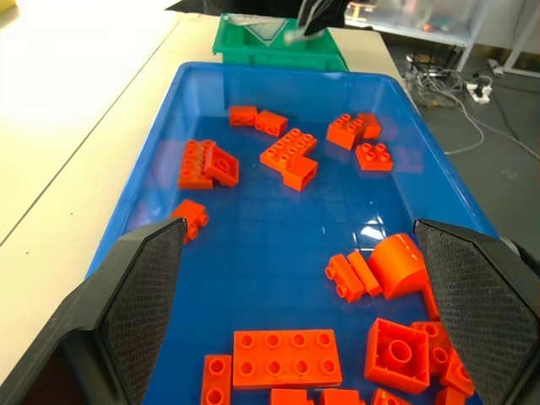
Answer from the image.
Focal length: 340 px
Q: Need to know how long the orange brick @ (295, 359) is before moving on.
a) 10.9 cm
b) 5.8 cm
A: b
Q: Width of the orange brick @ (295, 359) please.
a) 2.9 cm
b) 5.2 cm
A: a
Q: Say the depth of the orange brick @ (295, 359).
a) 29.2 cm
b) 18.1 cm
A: b
